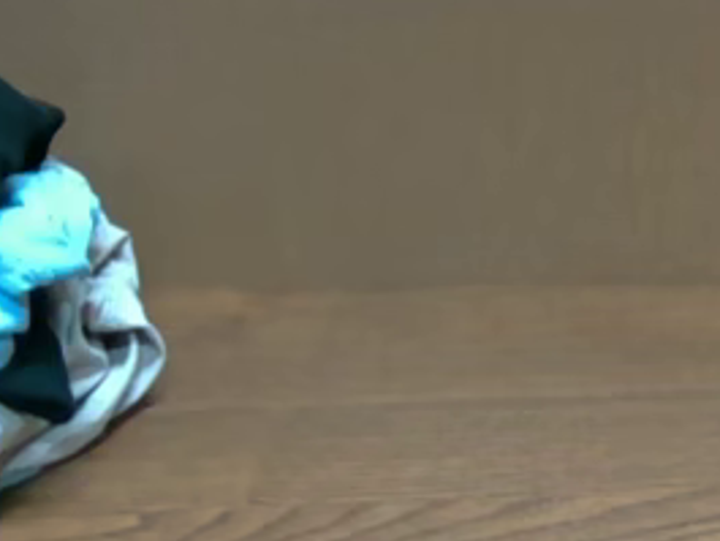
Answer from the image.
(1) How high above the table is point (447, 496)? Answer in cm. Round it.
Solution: 0 centimeters
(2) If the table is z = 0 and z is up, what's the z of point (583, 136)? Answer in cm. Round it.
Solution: 11 centimeters
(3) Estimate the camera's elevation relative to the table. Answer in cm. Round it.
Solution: 25 centimeters
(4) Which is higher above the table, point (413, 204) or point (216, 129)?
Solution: Point (216, 129)
